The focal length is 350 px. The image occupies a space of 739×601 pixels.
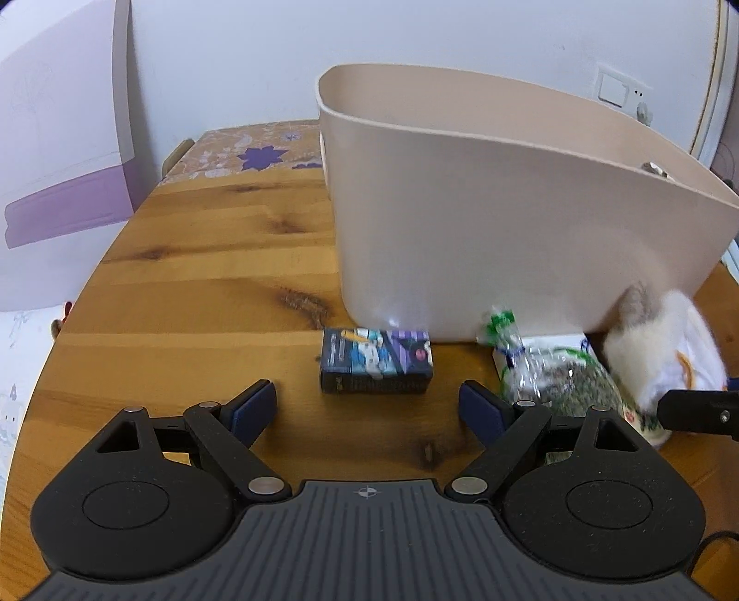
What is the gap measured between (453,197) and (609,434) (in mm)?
90

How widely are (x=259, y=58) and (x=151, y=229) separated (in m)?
0.325

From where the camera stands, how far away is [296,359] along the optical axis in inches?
7.04

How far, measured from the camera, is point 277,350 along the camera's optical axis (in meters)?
0.182

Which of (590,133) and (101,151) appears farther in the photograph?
(101,151)

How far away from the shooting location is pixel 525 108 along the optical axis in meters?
0.258

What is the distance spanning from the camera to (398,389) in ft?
0.520

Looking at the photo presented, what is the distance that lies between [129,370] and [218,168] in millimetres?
276

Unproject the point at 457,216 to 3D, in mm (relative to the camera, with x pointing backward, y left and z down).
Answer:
(-114, -31, -30)

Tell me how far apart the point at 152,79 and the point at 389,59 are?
1.239 ft

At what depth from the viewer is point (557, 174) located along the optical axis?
0.098 metres

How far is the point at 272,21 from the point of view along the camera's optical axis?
35.8cm

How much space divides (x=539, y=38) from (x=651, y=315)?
0.532 m

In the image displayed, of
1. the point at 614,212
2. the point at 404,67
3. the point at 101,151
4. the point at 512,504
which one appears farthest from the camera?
the point at 101,151

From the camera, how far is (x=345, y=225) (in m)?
0.137

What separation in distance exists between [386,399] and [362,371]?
0.082 ft

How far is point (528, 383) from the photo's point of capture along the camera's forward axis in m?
0.133

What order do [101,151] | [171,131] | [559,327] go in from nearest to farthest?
[559,327]
[101,151]
[171,131]

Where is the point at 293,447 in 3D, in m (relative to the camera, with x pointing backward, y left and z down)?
(-0.144, 0.034, 0.065)

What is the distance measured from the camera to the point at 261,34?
0.372m

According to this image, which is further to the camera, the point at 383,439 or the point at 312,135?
the point at 312,135

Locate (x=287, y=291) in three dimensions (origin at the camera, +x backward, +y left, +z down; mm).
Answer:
(-214, 51, -7)
